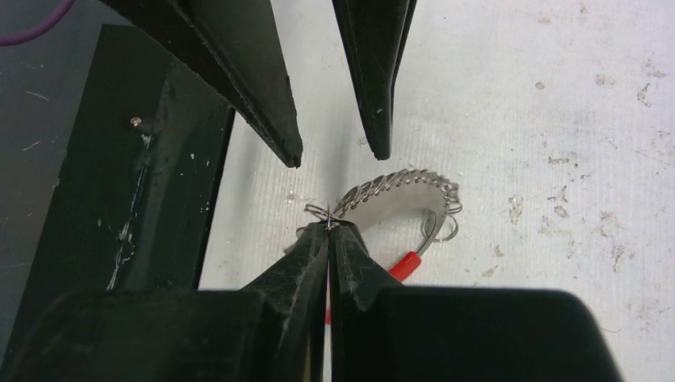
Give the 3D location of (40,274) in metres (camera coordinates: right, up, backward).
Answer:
(-0.231, -0.066, -0.267)

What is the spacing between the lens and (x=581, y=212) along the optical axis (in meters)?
0.251

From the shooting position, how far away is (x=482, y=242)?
0.252 metres

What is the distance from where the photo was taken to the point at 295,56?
0.291m

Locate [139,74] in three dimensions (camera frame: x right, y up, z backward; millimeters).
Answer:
(-168, 100, -295)

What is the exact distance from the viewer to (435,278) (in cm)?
24.9

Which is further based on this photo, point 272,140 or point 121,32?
point 121,32

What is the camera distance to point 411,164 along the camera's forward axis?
0.869 ft

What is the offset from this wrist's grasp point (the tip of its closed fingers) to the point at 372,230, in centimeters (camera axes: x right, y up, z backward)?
(3.1, -1.1, -10.8)

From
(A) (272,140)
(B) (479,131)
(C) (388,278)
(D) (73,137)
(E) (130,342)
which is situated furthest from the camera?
(D) (73,137)

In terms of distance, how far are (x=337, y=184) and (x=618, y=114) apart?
0.222m

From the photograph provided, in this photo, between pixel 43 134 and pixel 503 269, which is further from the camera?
pixel 43 134

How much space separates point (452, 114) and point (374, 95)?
7.31 inches

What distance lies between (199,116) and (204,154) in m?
0.033

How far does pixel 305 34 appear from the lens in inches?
11.58

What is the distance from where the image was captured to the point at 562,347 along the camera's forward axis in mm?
31

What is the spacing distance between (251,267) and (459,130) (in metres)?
0.191

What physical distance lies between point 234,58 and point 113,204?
0.772 ft

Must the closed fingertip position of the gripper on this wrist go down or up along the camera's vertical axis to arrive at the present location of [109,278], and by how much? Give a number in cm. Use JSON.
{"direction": "down", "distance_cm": 4.9}

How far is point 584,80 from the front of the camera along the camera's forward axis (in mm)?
269

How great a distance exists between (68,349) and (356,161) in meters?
0.245

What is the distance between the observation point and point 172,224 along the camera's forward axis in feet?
0.886

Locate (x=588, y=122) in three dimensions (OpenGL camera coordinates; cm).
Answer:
(19.5, 5.2, -26.3)

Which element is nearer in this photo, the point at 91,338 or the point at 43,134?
the point at 91,338

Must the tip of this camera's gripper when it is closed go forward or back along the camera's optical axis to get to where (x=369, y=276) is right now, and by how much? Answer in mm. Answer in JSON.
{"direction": "back", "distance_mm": 63}

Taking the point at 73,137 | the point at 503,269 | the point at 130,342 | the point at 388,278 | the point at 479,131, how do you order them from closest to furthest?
the point at 130,342
the point at 388,278
the point at 503,269
the point at 479,131
the point at 73,137

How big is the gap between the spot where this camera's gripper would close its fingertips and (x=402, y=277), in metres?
0.119
